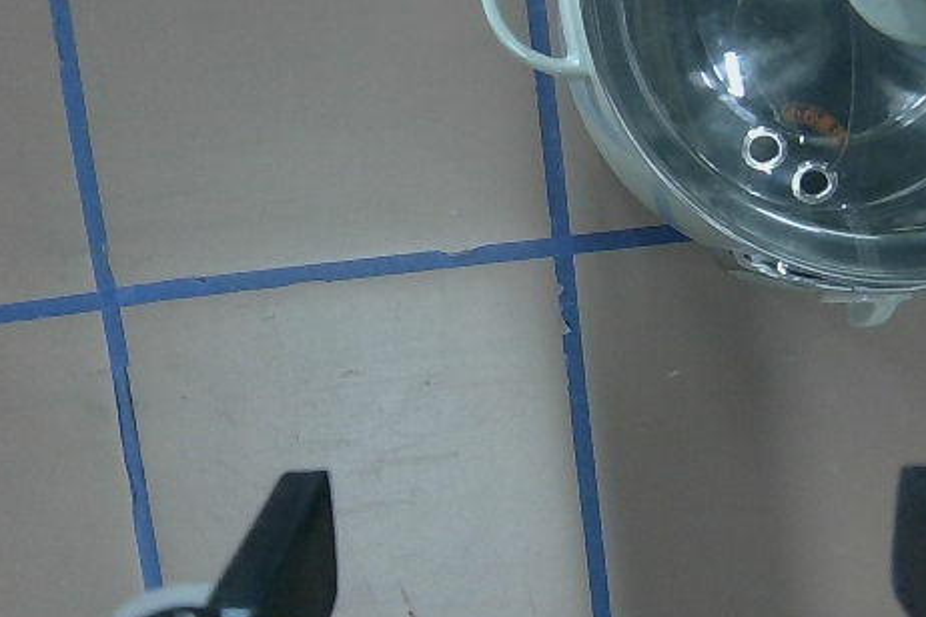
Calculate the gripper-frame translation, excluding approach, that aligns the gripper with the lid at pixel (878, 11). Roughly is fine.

9 cm right / 9 cm up.

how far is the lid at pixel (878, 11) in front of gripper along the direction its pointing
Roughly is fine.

17 cm.

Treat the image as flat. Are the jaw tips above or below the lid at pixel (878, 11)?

Below.

